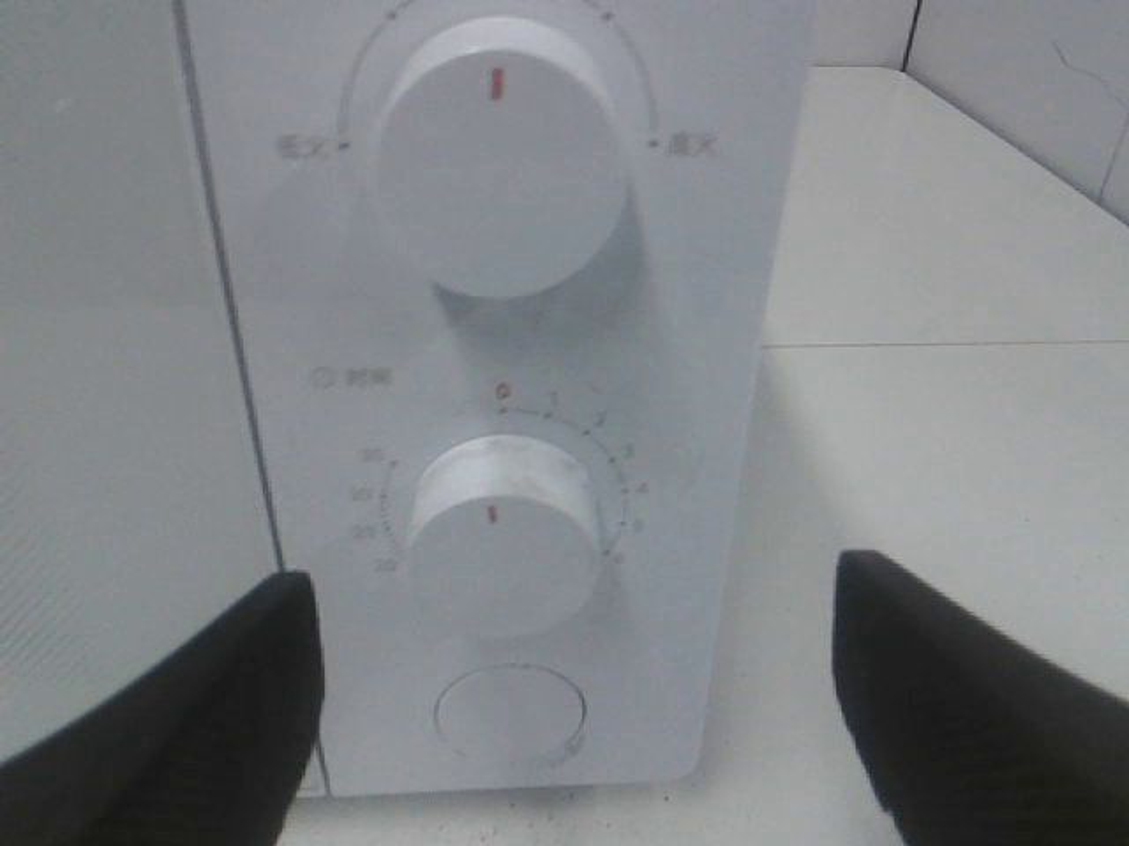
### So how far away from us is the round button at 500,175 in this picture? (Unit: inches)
Maybe 4.9 inches.

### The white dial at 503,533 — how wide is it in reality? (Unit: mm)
I'd estimate 34 millimetres.

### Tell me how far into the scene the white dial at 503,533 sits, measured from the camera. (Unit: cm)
It's about 15.8 centimetres away.

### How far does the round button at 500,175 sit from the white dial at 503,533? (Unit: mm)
Somewhere around 65 millimetres.

